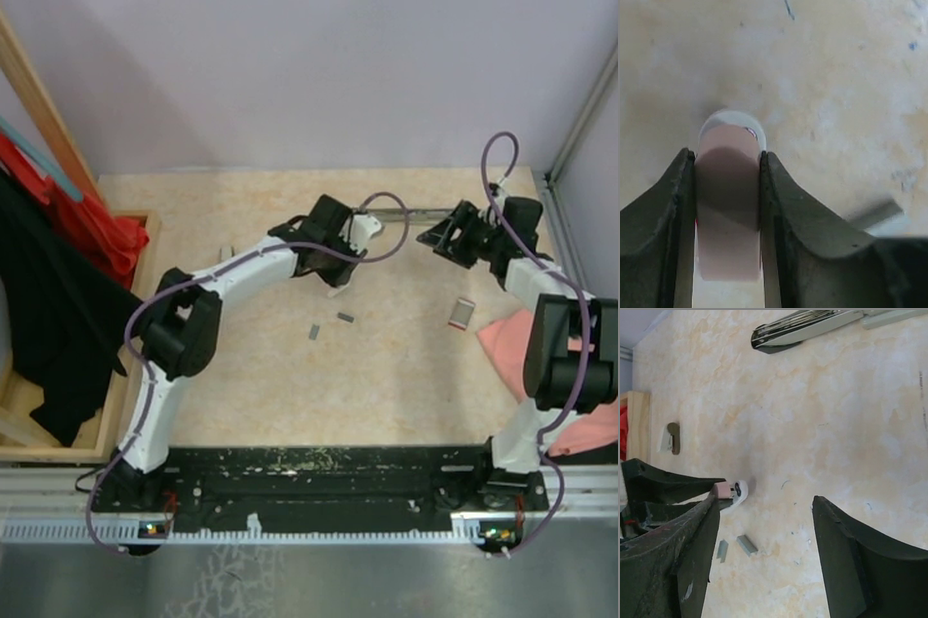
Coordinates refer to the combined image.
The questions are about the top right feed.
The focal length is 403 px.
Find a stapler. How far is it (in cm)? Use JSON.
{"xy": [727, 201], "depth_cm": 13.1}
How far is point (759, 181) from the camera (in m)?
0.128
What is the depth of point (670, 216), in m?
0.087
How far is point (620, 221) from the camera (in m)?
0.085
